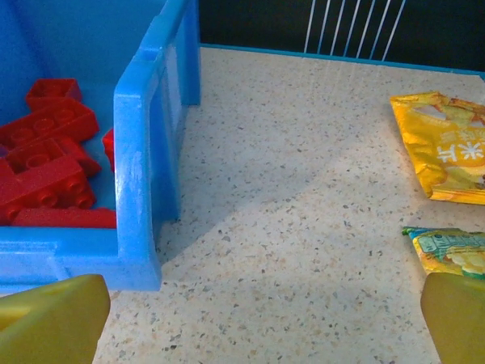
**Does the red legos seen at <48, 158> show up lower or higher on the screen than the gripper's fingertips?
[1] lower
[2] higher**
2

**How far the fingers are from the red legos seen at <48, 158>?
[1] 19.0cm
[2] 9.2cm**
1

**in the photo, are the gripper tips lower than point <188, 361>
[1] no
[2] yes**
1

